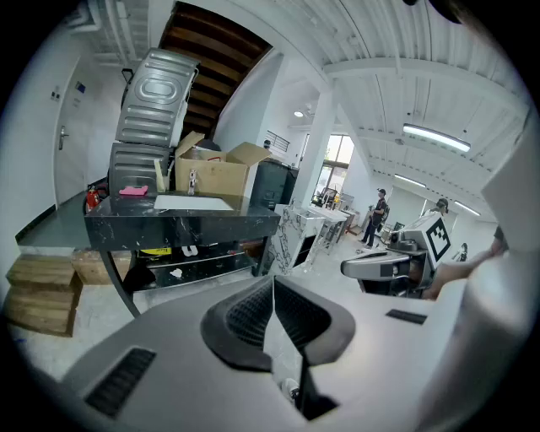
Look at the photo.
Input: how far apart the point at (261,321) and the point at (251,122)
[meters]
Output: 1.72
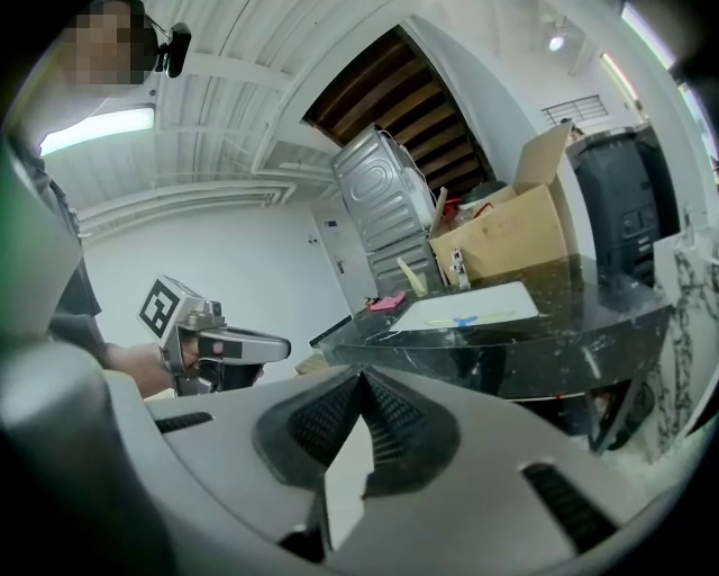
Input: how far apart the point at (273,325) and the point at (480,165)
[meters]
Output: 3.40
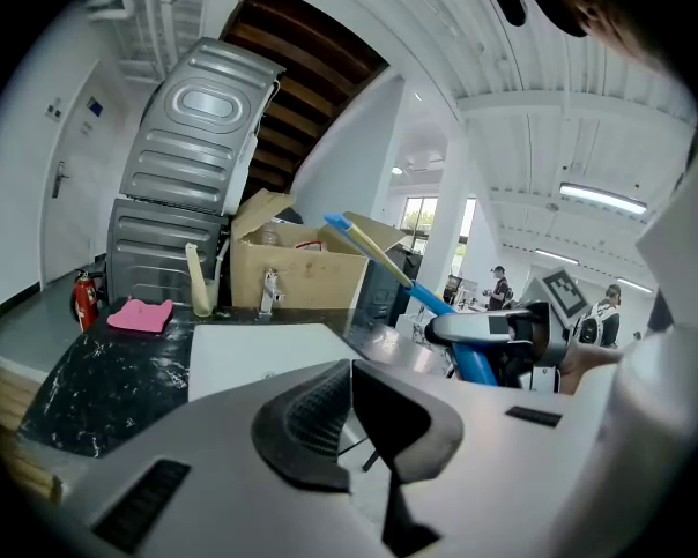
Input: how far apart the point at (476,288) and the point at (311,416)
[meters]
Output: 6.43
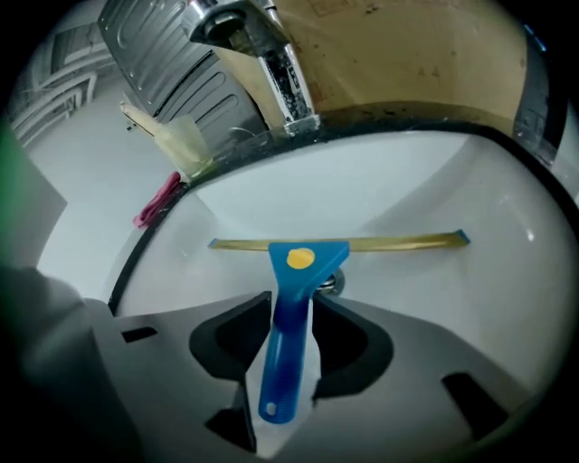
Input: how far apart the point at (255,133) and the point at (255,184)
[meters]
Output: 0.40
